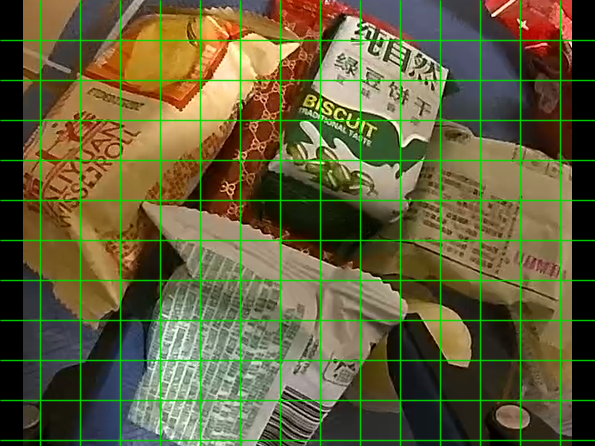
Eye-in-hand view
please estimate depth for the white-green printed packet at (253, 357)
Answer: 11.0 centimeters
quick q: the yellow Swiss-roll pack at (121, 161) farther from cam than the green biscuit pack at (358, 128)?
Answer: no
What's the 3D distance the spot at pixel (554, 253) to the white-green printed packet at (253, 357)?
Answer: 10.1 centimeters
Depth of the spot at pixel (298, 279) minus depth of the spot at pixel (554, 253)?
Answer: -3.3 centimeters
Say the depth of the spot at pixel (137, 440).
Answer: 13.8 centimeters
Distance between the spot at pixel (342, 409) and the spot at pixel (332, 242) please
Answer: 5.8 centimeters
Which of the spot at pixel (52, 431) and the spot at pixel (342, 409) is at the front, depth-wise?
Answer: the spot at pixel (52, 431)
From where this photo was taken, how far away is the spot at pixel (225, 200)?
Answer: 13.4 centimeters
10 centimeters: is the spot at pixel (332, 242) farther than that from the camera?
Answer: yes
